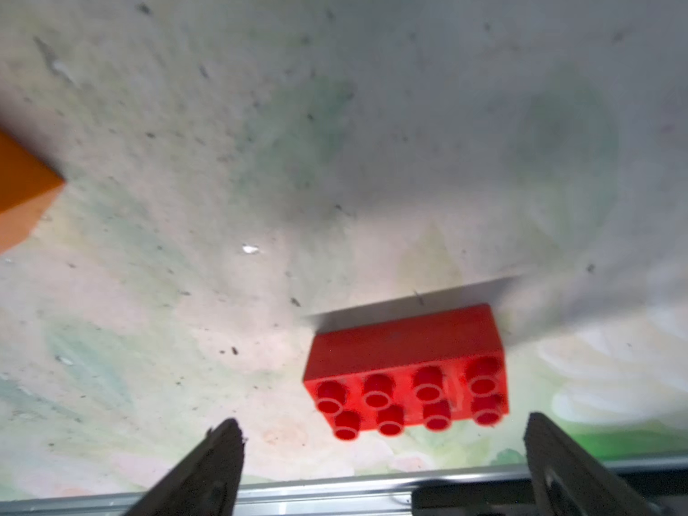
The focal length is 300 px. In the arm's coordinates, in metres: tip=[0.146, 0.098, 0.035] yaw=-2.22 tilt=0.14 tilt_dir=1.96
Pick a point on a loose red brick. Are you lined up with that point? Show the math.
Loose red brick: at (408, 373)
Spot straight below the gripper: (379, 413)
Error right in the picture ≈ 0.008 m
Error up in the picture ≈ 0.014 m
Picture right, in the arm's axes = (cos(yaw), sin(yaw)) = (cos(-2.22), sin(-2.22)) = (-0.605, -0.797)
Picture up, in the arm's axes = (-sin(yaw), cos(yaw)) = (0.797, -0.605)
Move = error right × picture right + error up × picture up = 0.008 × (-0.605, -0.797) + 0.014 × (0.797, -0.605) = (0.006, -0.015) m
Target = tip + move = (0.146, 0.098) + (0.006, -0.015) = (0.152, 0.083) m
Distance to move = √(0.006² + (-0.015)²) = 0.016 m
Lined up (within 0.02 m)? 0.016 < 0.02, so yes
